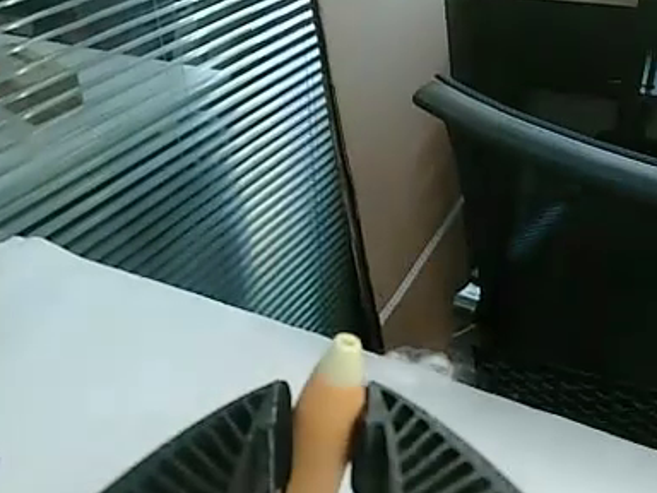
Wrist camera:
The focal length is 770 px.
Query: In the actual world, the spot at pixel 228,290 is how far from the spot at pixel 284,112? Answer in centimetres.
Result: About 27.2 centimetres apart.
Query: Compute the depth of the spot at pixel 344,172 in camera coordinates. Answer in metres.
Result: 1.141 metres from the camera.
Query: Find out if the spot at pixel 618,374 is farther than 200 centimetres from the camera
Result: no
